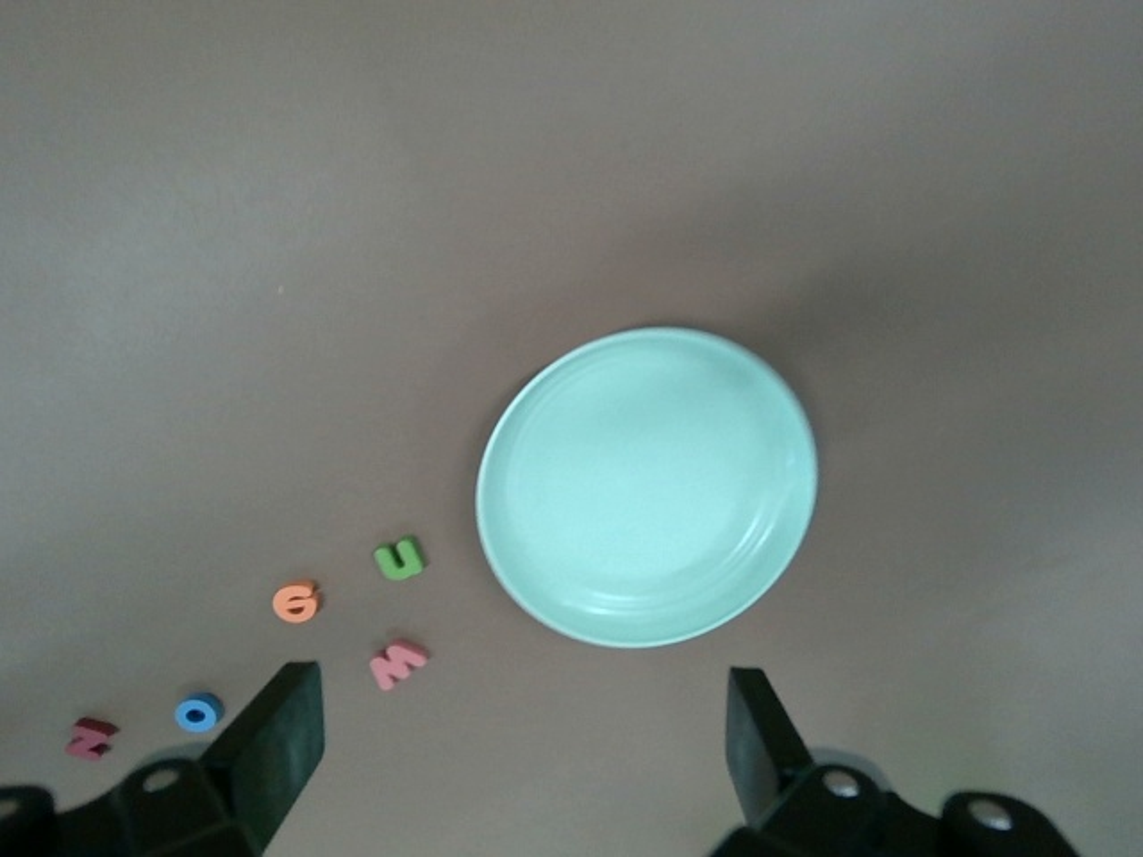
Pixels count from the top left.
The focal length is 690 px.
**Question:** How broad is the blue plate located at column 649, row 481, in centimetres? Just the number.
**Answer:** 20

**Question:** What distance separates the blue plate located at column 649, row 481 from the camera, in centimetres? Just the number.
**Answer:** 42

